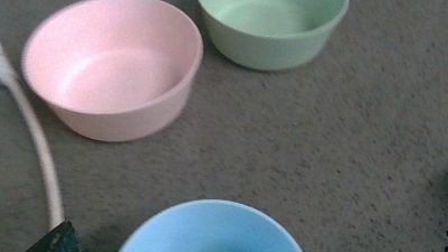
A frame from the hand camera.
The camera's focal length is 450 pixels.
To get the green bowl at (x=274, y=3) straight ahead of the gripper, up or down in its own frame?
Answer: down
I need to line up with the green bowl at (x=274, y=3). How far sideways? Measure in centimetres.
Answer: right: 4.5cm
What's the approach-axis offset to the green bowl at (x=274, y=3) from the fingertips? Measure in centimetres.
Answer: 32.6cm
